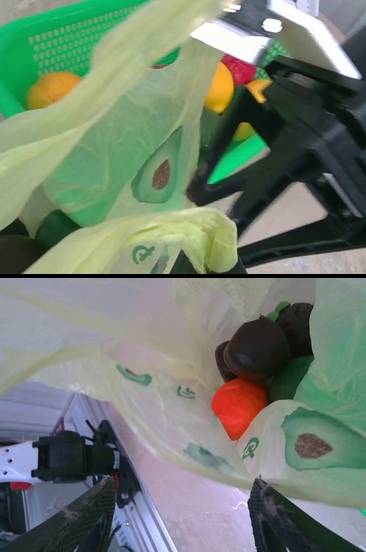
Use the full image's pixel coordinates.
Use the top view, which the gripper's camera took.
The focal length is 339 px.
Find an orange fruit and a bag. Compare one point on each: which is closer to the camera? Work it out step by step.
Orange fruit: pixel (50, 89), depth ≈ 35.8 cm
Bag: pixel (146, 183), depth ≈ 22.6 cm
Compare the depths: 22.6 < 35.8
Closer: bag
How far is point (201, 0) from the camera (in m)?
0.128
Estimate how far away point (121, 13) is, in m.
0.429
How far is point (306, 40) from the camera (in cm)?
15.0
